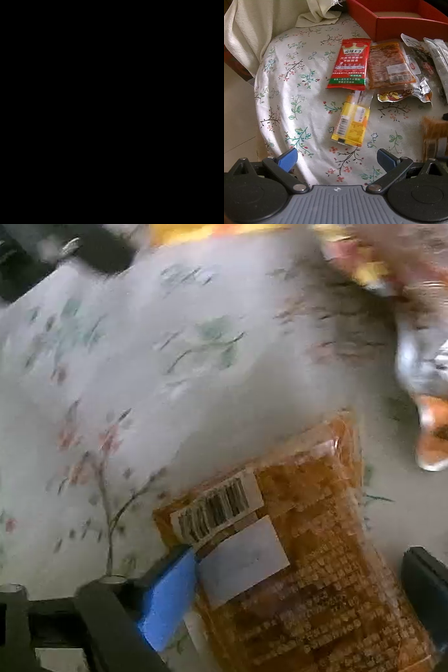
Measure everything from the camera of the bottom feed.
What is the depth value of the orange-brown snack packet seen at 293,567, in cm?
12.5 centimeters
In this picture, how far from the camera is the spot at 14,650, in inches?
2.6 inches
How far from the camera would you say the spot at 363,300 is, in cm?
18.8 centimeters
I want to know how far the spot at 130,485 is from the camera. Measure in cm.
18.7 centimeters
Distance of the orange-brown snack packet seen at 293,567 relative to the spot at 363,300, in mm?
119 millimeters
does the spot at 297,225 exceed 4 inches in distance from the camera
yes
